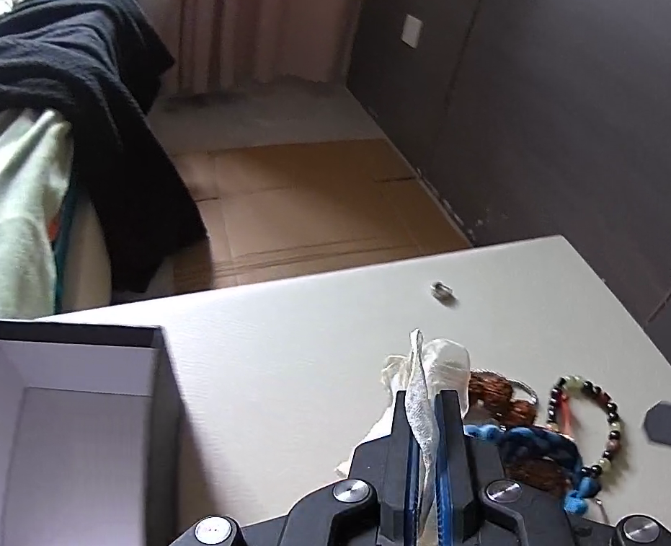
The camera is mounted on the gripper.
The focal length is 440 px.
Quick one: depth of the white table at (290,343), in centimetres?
25.6 cm

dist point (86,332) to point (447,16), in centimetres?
113.2 cm

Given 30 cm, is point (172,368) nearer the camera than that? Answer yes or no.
yes

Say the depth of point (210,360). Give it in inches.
9.5 in

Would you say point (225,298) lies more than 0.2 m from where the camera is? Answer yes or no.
yes

